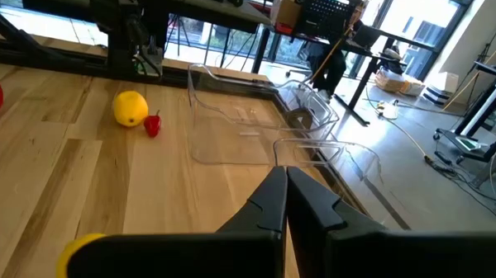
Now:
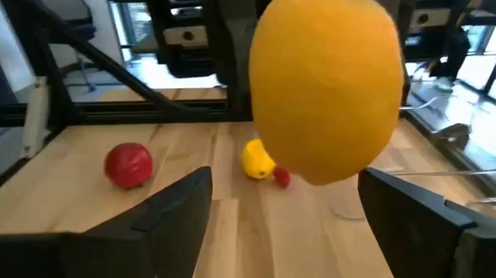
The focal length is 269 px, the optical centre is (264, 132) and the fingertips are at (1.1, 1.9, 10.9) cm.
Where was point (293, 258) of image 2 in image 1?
[148, 187]
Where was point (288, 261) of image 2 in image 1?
[143, 188]
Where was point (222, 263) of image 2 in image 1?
[75, 187]
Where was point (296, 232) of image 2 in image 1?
[156, 170]
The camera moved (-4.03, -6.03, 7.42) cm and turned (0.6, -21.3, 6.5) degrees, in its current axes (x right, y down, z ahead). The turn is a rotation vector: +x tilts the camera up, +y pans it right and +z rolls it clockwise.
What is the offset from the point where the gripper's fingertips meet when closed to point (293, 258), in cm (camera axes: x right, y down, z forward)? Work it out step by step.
Same point in image 1: (148, 187)
Lens distortion: small
Without the rotation = (148, 187) rotated by (-0.6, 21.3, -6.5) degrees = (261, 192)
Shift in y = 192 - 258 = -66 px
Pixels from centre = 192 - 132 = 60 px
Depth = (focal length × move down - pixels from centre × move ahead) / shift = (269 × (-6.03) - 60 × 7.42) / (-66) = (-1622.07 - 445.2) / (-66) = -2067.27 / (-66) = 31.3 cm
Right of the camera ≈ 3.4 cm
Down from the camera ≈ 14.8 cm
Offset = (right, down, depth) - fingertips = (3.4, 14.8, 31.3) - (1.1, 1.9, 10.9) = (2.3, 12.9, 20.4) cm
If I closed now, would that point be between the fingertips? no
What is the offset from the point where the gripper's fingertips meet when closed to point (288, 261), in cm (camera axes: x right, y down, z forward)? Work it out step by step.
Same point in image 1: (143, 188)
Lens distortion: small
Without the rotation = (143, 188) rotated by (-0.6, 21.3, -6.5) degrees = (256, 193)
Shift in y = 193 - 261 = -68 px
Pixels from centre = 193 - 132 = 61 px
Depth = (focal length × move down - pixels from centre × move ahead) / shift = (269 × (-6.03) - 61 × 7.42) / (-68) = (-1622.07 - 452.62) / (-68) = -2074.69 / (-68) = 30.5 cm
Right of the camera ≈ 2.8 cm
Down from the camera ≈ 14.7 cm
Offset = (right, down, depth) - fingertips = (2.8, 14.7, 30.5) - (1.1, 1.9, 10.9) = (1.7, 12.8, 19.6) cm
If I closed now, would that point be between the fingertips? no
